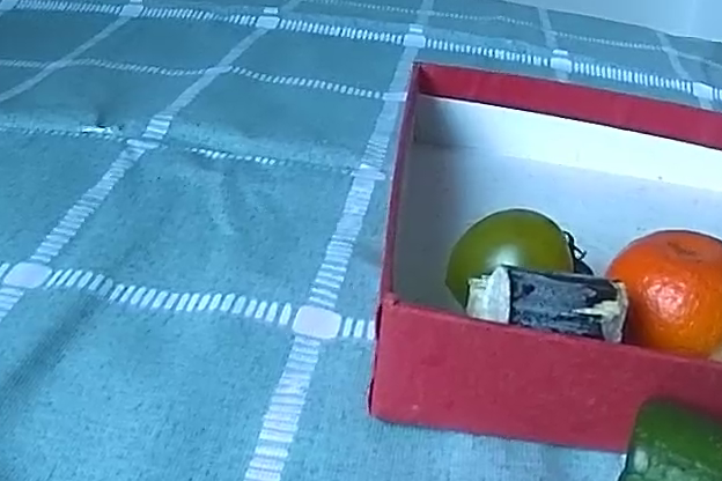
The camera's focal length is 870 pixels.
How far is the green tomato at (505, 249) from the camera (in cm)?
23.7
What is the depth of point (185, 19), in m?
0.498
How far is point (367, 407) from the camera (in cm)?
21.3
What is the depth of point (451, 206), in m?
0.302
